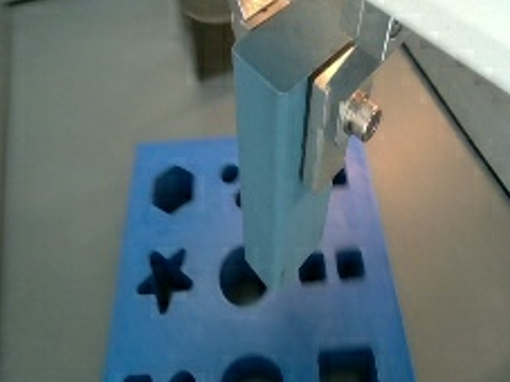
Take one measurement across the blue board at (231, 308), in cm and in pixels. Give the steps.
Real size ≈ 22.5 cm
Endpoints: (112, 320), (394, 292)
Size in pixels = √((394 − 112)² + (320 − 292)²) = 283 px
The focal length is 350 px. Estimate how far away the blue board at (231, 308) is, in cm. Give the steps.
Distance = focal length × real size ÷ size in pixels = 350 × 22.5 ÷ 283 = 27.8 cm
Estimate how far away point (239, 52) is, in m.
0.120
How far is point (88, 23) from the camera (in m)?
0.525
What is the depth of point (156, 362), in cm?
26.1
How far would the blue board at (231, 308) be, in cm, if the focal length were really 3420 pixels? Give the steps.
Distance = focal length × real size ÷ size in pixels = 3420 × 22.5 ÷ 283 = 271.9 cm
